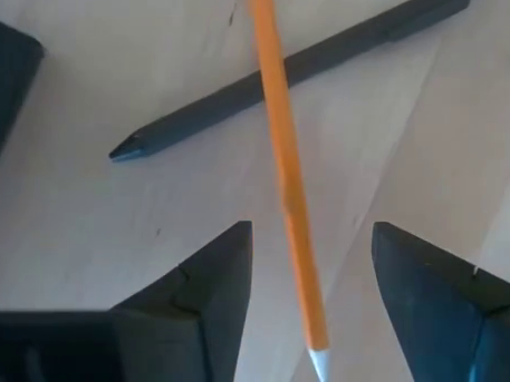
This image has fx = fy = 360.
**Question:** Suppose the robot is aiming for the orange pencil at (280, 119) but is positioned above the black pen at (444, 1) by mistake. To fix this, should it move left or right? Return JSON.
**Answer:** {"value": "left"}

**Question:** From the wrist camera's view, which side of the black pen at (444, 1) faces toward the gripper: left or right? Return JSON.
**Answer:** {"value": "left"}

